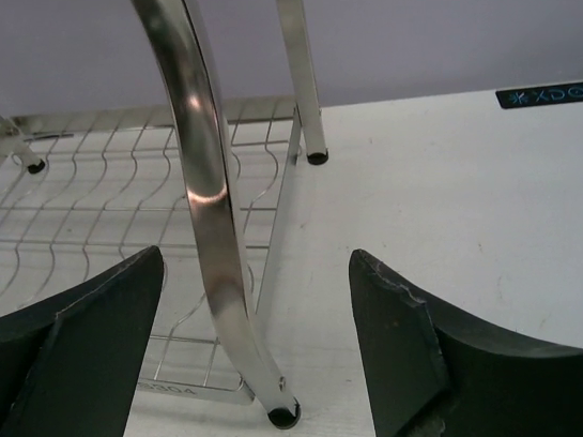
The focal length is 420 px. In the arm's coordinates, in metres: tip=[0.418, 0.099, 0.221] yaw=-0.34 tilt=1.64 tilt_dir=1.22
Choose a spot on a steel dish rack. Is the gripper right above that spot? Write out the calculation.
Steel dish rack: pixel (63, 195)
Going straight down, the gripper lands at: (325, 426)
Error right in the image ~ -0.300 m
Error up in the image ~ 0.275 m
Image right, in the arm's axes = (cos(yaw), sin(yaw)) = (cos(-0.34), sin(-0.34)) = (0.943, -0.333)
Image up, in the arm's axes = (-sin(yaw), cos(yaw)) = (0.333, 0.943)
Move = error right * image right + error up * image up = -0.300 * (0.943, -0.333) + 0.275 * (0.333, 0.943) = (-0.191, 0.359) m
New position = tip + move = (0.418, 0.099) + (-0.191, 0.359) = (0.227, 0.458) m
Length of the move = sqrt((-0.191)**2 + 0.359**2) = 0.407 m
Lined up (within 0.02 m)? 0.407 >= 0.02, so no
